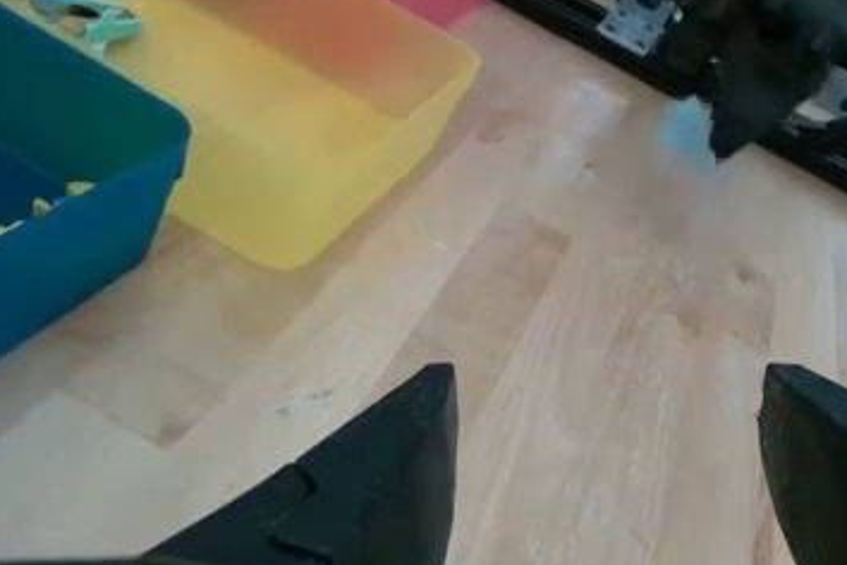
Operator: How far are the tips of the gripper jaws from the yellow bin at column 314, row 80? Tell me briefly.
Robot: Measured from the fingertips, the yellow bin at column 314, row 80 is 0.433 m away.
